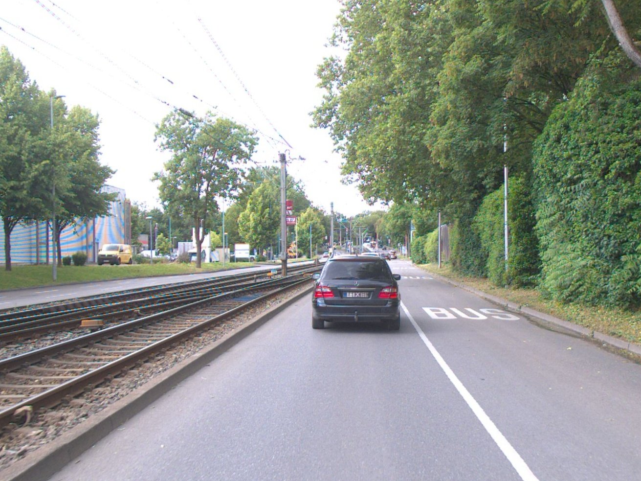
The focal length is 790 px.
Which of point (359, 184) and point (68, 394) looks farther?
point (359, 184)

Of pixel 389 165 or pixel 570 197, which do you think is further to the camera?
pixel 389 165

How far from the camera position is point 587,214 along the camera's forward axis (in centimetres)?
1781

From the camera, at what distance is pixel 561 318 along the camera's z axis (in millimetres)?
17551

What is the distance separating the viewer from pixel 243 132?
77.9 meters

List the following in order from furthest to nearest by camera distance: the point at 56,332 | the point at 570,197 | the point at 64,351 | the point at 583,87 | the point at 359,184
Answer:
the point at 359,184 > the point at 570,197 > the point at 583,87 > the point at 56,332 > the point at 64,351

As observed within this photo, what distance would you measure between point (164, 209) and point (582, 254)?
5860cm

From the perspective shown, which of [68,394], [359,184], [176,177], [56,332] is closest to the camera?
[68,394]

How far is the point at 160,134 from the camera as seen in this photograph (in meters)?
74.8

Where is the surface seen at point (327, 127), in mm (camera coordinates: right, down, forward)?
(418, -5930, 43538)

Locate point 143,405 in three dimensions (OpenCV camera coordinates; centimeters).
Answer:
(-167, 149, 753)

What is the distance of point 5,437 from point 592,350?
9.26m

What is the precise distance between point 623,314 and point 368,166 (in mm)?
24532

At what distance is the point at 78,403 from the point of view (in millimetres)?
7843

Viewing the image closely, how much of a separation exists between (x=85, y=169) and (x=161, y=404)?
52.8 metres

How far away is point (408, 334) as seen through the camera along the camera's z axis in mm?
15094

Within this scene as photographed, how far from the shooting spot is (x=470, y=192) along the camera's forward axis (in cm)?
4141

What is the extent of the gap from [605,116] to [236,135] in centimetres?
5978

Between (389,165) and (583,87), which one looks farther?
(389,165)

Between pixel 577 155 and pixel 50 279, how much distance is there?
40.4m

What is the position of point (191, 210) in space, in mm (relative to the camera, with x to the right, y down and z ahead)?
(-11876, -2683, 73879)

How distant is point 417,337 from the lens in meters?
14.5

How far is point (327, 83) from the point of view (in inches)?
1818
